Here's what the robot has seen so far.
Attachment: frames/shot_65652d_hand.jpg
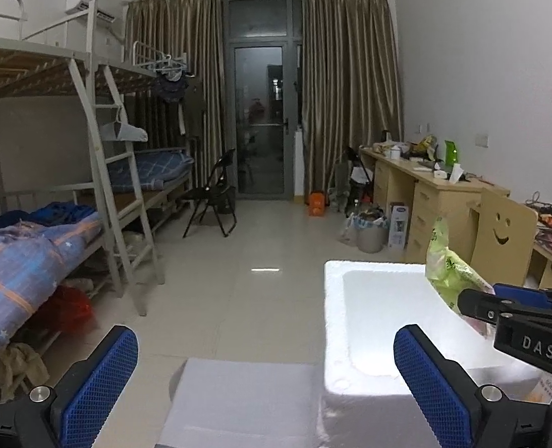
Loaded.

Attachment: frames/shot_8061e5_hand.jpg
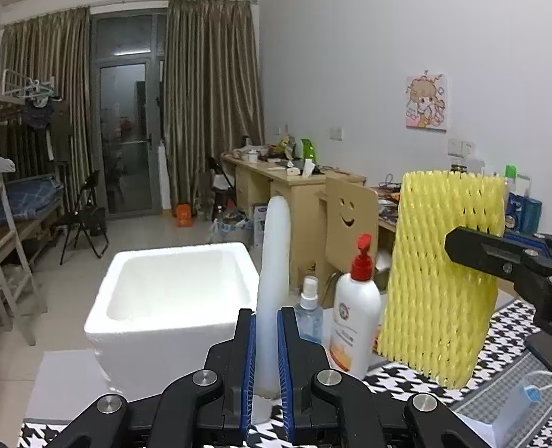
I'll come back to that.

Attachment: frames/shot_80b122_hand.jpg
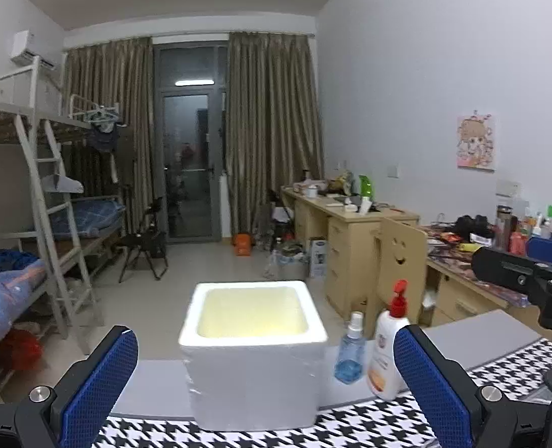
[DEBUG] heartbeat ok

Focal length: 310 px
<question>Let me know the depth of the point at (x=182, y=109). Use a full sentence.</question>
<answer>In camera coordinates, the point at (x=182, y=109) has a depth of 3.66m.</answer>
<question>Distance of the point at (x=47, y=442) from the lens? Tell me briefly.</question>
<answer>The point at (x=47, y=442) appears at a camera distance of 0.04m.</answer>
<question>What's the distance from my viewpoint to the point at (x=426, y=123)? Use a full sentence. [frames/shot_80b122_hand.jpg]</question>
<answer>As far as I can tell, the point at (x=426, y=123) is 1.85m from the camera.</answer>
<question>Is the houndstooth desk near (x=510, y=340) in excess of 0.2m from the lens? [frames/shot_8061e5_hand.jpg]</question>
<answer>yes</answer>
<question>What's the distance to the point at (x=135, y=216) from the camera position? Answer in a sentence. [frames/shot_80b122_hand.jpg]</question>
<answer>The distance between the camera and the point at (x=135, y=216) comes out to 3.57m.</answer>
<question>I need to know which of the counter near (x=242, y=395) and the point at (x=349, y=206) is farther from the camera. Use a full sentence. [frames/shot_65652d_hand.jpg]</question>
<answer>Of the counter near (x=242, y=395) and the point at (x=349, y=206), the one sitting further away is the point at (x=349, y=206).</answer>
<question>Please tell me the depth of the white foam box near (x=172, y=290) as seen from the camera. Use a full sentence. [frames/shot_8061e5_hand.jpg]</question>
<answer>The range from the camera to the white foam box near (x=172, y=290) is 0.39m.</answer>
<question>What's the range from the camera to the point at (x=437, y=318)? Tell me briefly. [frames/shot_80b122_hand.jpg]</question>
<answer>The point at (x=437, y=318) sits 1.08m from the camera.</answer>
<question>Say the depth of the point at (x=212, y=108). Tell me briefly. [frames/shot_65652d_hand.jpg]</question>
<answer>Measured from the camera, the point at (x=212, y=108) is 3.38m away.</answer>
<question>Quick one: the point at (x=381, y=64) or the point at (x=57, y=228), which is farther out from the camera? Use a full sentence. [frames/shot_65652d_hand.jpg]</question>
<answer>Out of the point at (x=57, y=228) and the point at (x=381, y=64), the one further from the camera is the point at (x=381, y=64).</answer>
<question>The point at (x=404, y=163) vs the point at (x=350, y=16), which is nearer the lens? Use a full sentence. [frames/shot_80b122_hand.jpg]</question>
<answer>The nearer to the camera, of the point at (x=404, y=163) and the point at (x=350, y=16), is the point at (x=404, y=163).</answer>
